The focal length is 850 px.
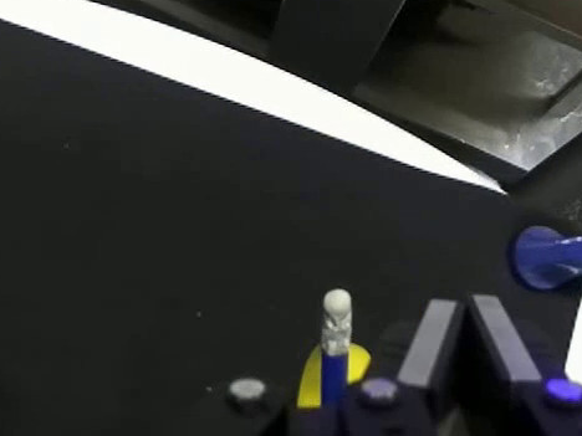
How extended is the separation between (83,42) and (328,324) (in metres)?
0.222

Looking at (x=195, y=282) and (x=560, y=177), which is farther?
(x=560, y=177)

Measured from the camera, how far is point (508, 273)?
15.12 inches

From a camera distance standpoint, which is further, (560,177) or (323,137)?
(560,177)

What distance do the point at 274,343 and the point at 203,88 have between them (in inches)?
4.69

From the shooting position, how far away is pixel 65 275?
351mm

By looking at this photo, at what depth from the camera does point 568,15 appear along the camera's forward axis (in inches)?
29.16

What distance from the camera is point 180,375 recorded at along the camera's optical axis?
0.348m

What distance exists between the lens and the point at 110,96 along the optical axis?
0.376m

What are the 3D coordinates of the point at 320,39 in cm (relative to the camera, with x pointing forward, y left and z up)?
(67.3, -2.3, 14.0)

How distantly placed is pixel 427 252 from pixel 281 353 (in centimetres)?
8.0

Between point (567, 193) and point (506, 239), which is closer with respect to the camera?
point (506, 239)

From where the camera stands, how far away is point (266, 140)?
383 mm

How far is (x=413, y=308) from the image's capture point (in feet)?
1.221

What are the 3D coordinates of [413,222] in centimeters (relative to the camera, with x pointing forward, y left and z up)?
(38.3, -5.5, -0.2)

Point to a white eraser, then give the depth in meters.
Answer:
(336, 350), 0.218 meters

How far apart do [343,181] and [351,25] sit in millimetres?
284

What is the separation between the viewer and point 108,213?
0.362m
